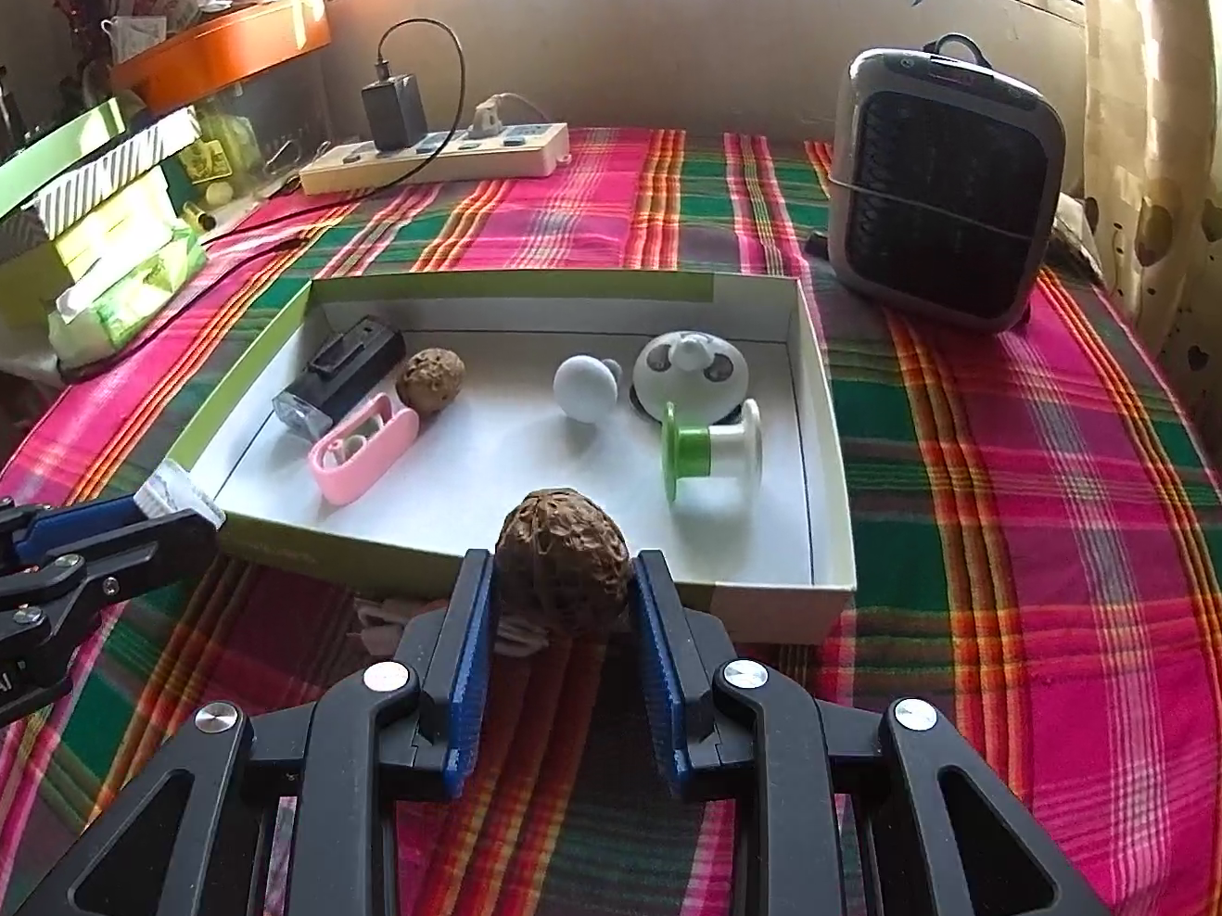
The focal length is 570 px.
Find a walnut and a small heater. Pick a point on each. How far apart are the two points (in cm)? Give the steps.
Walnut: at (559, 553), depth ≈ 10.6 cm
Small heater: at (945, 171), depth ≈ 19.4 cm
Difference across the image ≈ 22.1 cm
Depth difference = 19.4 - 10.6 = 8.8 cm
Straight-line distance = √(difference across the image² + depth difference²) = √(22.1² + 8.8²) = 23.8 cm
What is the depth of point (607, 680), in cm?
15.3
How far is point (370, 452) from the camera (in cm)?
20.5
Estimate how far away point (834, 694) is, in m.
0.138
